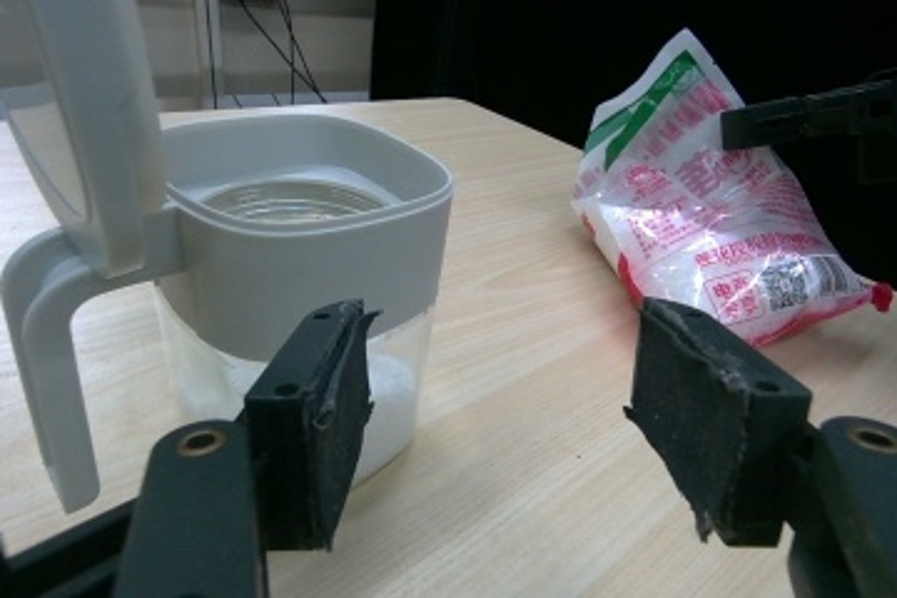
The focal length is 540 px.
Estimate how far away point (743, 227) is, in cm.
28.9
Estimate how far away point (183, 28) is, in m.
1.36
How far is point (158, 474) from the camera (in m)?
0.06
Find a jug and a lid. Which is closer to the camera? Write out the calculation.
Jug: pixel (260, 193), depth ≈ 16.8 cm
Lid: pixel (63, 48), depth ≈ 6.9 cm
Compare the depths: 6.9 < 16.8
Answer: lid
